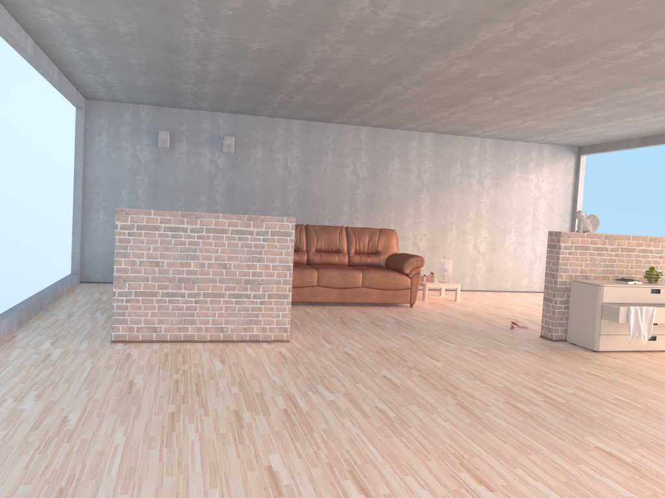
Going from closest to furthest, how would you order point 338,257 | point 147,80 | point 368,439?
point 368,439 → point 147,80 → point 338,257

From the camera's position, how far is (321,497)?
2206mm

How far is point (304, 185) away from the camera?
27.9 feet

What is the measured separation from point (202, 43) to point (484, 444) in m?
3.80

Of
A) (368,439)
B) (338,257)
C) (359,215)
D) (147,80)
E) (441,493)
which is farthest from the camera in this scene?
(359,215)

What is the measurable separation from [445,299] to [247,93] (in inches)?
153

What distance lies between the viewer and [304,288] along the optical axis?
683 cm

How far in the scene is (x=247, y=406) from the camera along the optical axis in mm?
3193

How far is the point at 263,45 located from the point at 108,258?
4.40 m

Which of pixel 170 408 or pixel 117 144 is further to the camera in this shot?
pixel 117 144

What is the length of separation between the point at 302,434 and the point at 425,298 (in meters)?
5.27

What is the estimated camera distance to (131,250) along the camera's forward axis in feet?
14.8

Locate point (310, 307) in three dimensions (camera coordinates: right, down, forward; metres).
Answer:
(-0.26, 0.69, 6.78)

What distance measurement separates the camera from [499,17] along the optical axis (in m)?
3.85

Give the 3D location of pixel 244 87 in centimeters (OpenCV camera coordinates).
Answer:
(-98, -181, 642)

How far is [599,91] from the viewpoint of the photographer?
5.74 meters

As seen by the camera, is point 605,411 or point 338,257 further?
point 338,257

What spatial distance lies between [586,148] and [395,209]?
3.40 m

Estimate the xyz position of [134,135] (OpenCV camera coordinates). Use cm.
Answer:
(-271, -156, 788)

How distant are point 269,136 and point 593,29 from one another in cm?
513

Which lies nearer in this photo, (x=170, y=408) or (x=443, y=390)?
(x=170, y=408)

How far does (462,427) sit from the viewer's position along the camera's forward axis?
305 centimetres

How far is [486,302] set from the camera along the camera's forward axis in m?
8.07
